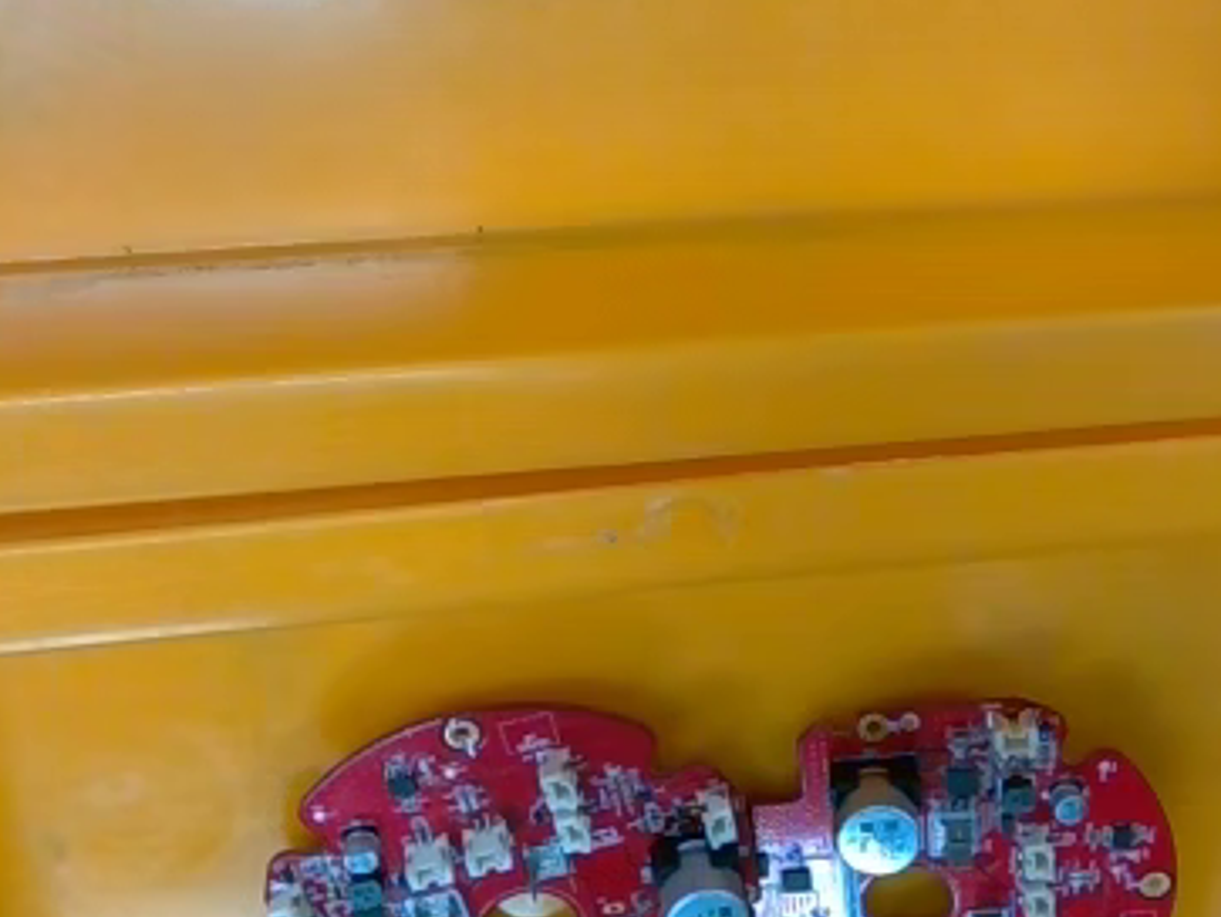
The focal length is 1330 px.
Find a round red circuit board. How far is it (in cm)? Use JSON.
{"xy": [450, 841], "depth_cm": 24.3}
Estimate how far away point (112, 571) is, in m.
0.163
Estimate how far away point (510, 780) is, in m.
0.239
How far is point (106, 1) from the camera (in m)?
0.194
